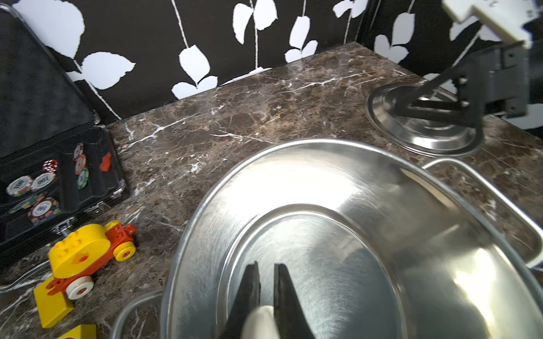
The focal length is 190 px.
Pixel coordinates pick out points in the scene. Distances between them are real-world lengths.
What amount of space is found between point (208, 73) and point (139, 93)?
0.193m

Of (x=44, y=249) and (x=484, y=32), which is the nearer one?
(x=44, y=249)

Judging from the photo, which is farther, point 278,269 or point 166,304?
point 166,304

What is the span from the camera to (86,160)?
0.384 metres

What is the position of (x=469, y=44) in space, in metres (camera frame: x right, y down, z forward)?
(0.566, -0.313, 0.529)

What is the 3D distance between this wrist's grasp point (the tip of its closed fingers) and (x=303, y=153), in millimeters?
149

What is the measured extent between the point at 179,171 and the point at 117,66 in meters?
0.293

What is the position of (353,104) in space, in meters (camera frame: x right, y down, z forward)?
(0.233, -0.150, 0.515)

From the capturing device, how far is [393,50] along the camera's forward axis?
703 millimetres

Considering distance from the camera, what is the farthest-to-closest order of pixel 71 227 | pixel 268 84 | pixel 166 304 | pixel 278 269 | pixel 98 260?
pixel 268 84
pixel 71 227
pixel 98 260
pixel 166 304
pixel 278 269

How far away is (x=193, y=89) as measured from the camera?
582 millimetres

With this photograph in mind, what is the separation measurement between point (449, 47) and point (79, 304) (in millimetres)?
1005

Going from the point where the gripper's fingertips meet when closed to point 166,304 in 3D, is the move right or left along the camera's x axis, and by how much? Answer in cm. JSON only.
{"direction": "left", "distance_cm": 6.8}

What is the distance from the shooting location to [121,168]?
0.390 metres

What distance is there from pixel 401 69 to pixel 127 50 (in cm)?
77.8

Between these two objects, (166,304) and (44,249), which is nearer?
(166,304)

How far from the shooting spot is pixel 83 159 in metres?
0.385

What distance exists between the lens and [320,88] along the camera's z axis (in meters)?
0.561

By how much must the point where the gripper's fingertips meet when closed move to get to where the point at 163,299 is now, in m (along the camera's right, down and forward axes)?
(-0.071, 0.037, 0.036)

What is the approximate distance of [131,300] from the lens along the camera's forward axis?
0.888ft

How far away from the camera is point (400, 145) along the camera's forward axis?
1.397 feet

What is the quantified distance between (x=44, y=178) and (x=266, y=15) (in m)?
0.641

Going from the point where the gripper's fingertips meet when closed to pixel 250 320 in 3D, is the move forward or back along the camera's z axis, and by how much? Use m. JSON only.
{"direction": "back", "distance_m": 0.034}

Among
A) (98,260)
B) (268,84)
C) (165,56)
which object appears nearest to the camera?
(98,260)

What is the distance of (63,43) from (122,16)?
126 mm

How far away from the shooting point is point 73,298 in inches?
10.37

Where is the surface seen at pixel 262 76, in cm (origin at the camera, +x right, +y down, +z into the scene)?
(-1.3, -26.1, 60.5)
